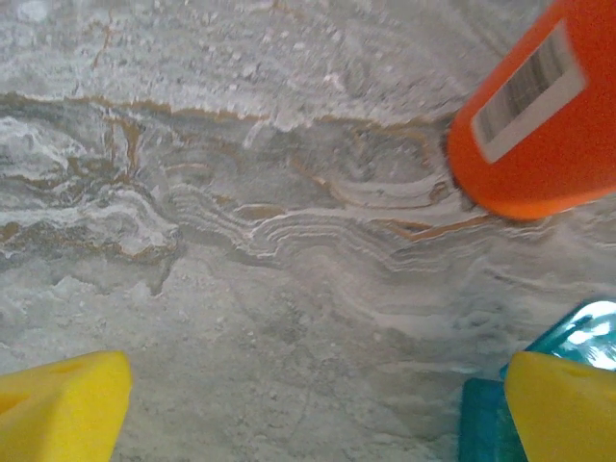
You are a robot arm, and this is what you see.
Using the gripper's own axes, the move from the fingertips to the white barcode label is 53 millimetres to the right, 66 millimetres up and 25 millimetres forward.
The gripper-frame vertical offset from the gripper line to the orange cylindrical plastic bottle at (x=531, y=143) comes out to 50 millimetres up.
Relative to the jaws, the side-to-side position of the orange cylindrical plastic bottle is 57 millimetres to the right.
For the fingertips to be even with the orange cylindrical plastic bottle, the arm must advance 32 millimetres.
